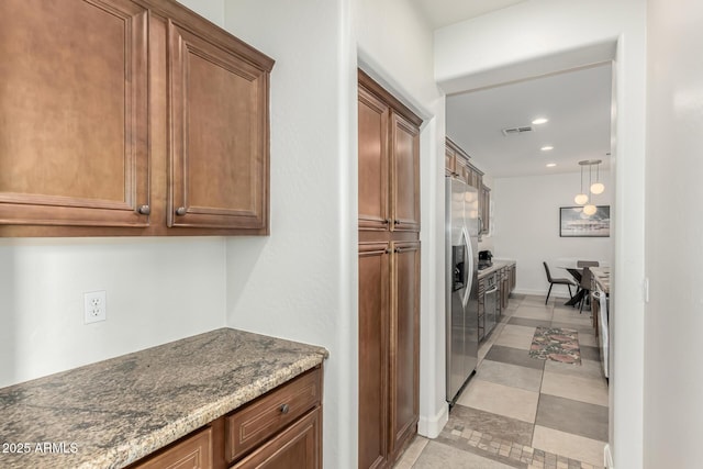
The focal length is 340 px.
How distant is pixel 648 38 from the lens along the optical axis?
1.73 metres

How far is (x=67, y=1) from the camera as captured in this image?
1.00 metres

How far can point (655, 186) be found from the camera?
5.22 feet

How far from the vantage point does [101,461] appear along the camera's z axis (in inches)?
29.9

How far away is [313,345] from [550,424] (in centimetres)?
217

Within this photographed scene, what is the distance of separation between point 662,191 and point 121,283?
228 cm

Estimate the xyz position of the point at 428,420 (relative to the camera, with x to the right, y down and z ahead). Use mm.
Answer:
(543, 1301, 2414)

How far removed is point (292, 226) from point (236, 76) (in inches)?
27.4

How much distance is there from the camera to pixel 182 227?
128 cm

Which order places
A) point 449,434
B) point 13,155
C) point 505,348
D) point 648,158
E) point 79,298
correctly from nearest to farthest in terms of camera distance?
point 13,155 < point 79,298 < point 648,158 < point 449,434 < point 505,348

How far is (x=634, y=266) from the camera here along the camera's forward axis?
1.80 m

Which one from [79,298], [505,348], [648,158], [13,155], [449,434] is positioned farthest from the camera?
[505,348]

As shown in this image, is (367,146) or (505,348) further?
(505,348)

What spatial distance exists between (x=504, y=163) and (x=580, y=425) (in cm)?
487

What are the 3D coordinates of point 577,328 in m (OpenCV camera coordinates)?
(3.32, 1.39, 5.06)

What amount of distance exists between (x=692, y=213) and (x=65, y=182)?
195 cm

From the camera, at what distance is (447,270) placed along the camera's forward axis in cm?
268

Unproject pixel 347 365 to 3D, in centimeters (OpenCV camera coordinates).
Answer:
(-2, 57, 149)

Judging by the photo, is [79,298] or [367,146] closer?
[79,298]

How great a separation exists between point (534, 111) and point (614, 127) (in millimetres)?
1981

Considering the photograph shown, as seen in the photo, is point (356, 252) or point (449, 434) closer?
point (356, 252)

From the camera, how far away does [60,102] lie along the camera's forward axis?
38.9 inches

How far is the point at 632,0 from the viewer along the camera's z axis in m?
1.82
